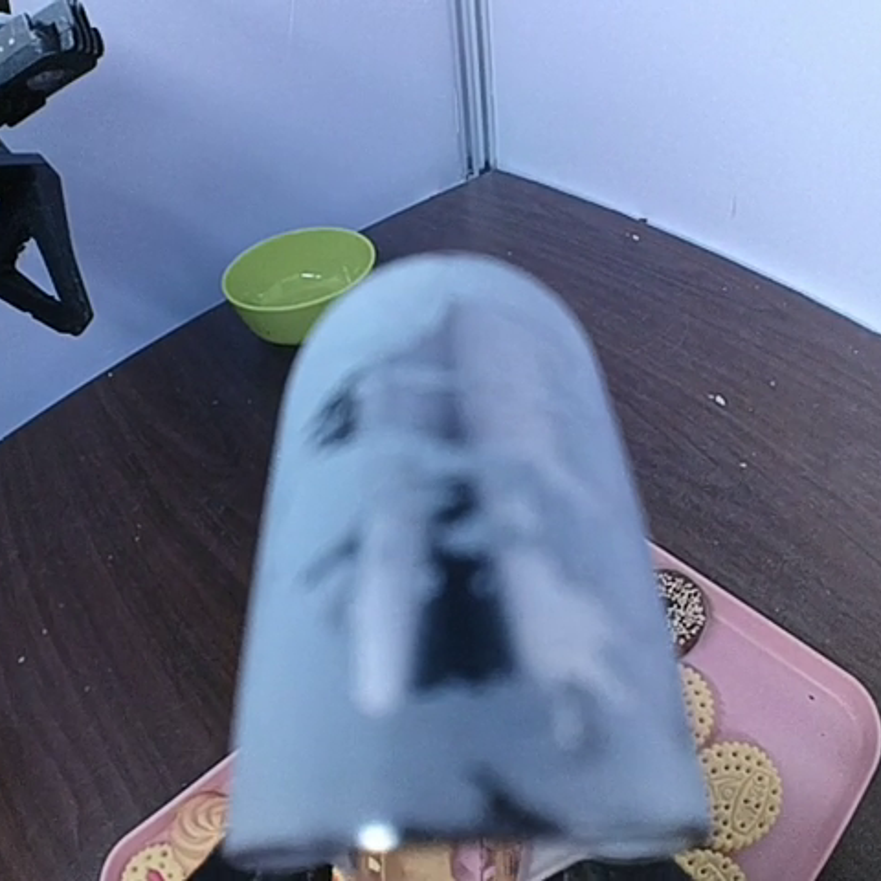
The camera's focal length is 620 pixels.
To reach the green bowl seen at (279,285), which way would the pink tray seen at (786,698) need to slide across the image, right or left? left
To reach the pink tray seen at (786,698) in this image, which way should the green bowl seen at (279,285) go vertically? down
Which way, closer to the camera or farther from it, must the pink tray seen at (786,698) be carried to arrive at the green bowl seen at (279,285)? farther
